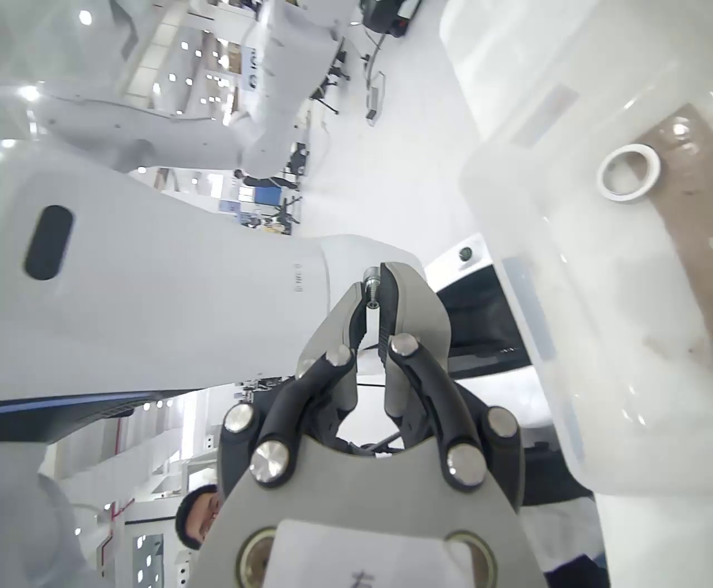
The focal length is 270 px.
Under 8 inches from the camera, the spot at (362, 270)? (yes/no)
No
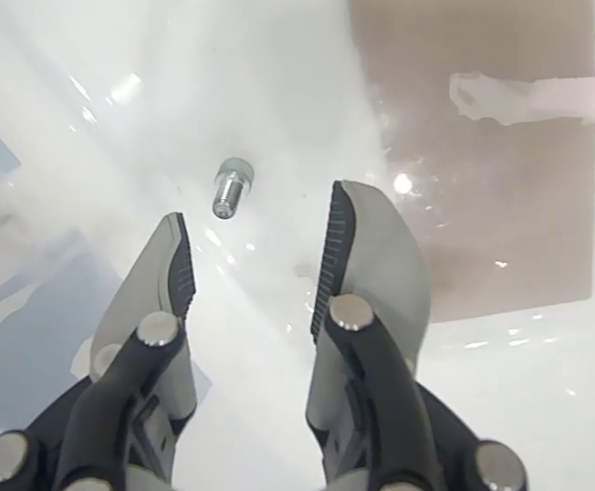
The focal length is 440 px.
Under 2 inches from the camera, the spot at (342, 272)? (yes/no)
No
